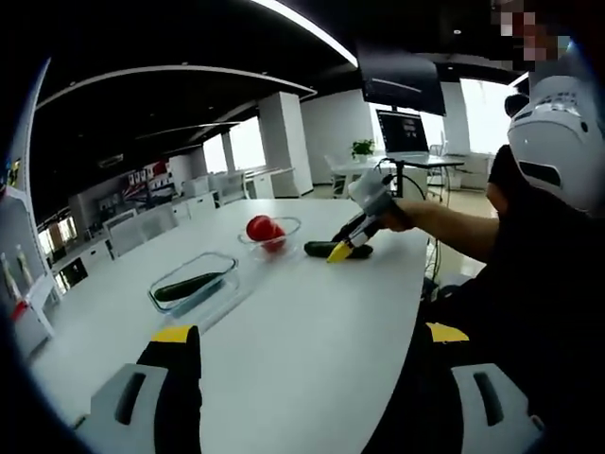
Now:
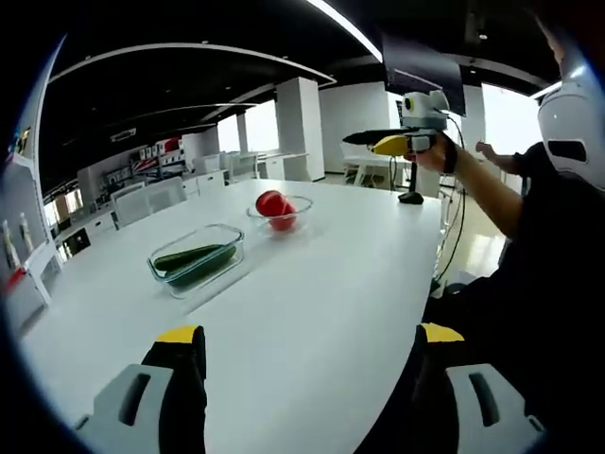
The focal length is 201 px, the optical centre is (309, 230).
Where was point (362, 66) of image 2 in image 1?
[341, 75]
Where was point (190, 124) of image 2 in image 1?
[176, 146]
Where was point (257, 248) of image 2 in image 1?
[251, 273]
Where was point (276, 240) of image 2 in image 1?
[269, 263]
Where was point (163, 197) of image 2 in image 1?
[155, 223]
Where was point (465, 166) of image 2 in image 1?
moved
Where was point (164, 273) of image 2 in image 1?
[165, 305]
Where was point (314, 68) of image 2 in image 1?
[294, 81]
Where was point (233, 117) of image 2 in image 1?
[218, 137]
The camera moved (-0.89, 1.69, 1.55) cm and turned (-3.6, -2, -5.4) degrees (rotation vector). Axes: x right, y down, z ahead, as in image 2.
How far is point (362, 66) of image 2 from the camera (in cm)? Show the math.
Same point in image 1: (341, 75)
Lens distortion: too large to triangulate
Depth by eye ≈ 301.4 cm
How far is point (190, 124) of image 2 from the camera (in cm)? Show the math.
Same point in image 1: (176, 146)
Lens distortion: too large to triangulate
Depth by eye ≈ 519.4 cm
